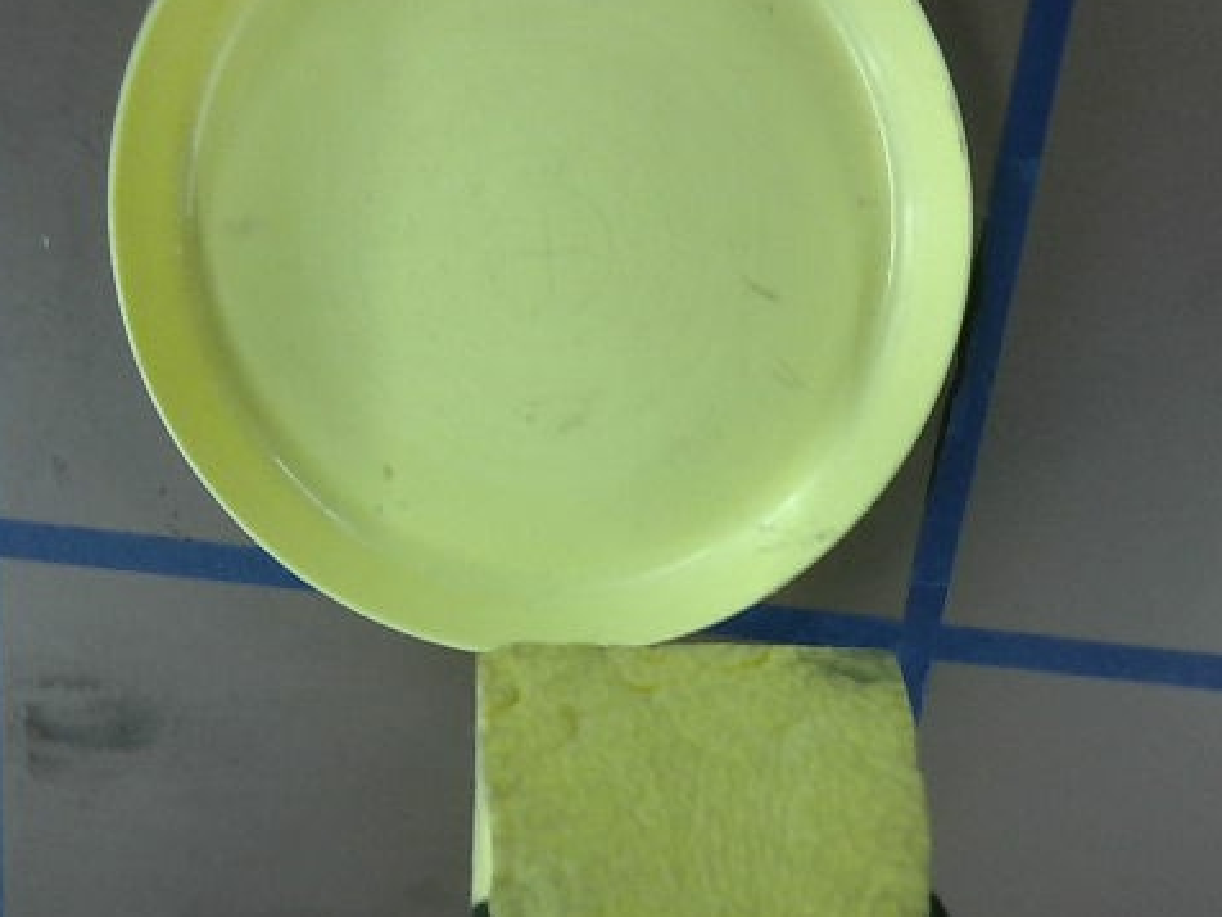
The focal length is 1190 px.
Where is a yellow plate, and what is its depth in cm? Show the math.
Pixel: (542, 224)
Edges: (116, 277), (963, 277)
Size in pixels = 963 − 116 = 847 px
True size ≈ 18.4 cm
Distance from the camera = focal length × true size ÷ size in pixels = 1190 × 18.4 ÷ 847 = 25.9 cm
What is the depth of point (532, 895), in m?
0.137
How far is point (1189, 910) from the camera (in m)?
0.333
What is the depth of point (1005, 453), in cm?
29.2
